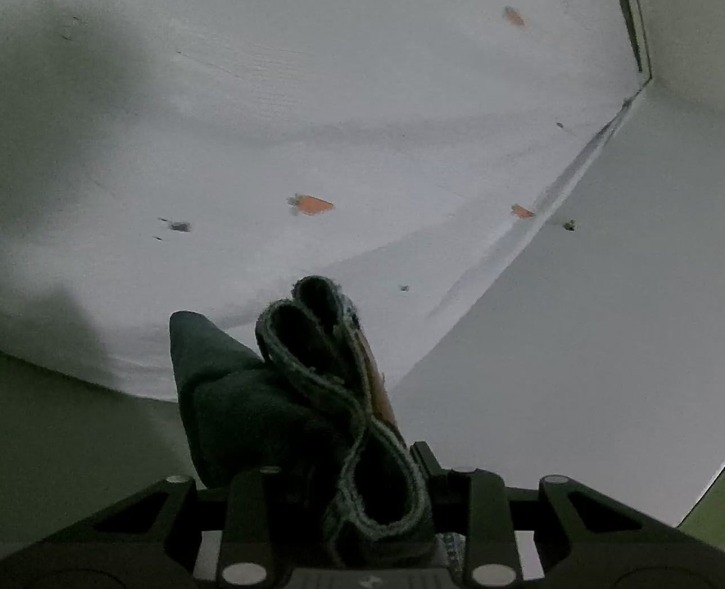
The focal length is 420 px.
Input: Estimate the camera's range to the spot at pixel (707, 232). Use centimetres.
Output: I'd estimate 79.4 cm.
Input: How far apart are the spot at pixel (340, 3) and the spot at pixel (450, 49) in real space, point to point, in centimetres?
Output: Roughly 22.6 cm in a straight line.
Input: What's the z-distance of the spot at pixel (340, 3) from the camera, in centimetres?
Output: I'd say 47.5 cm.
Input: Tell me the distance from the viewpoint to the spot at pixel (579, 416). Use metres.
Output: Estimated at 0.783 m.
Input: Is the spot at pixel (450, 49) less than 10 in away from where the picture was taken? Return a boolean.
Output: False
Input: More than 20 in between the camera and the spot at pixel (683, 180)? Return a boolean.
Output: True
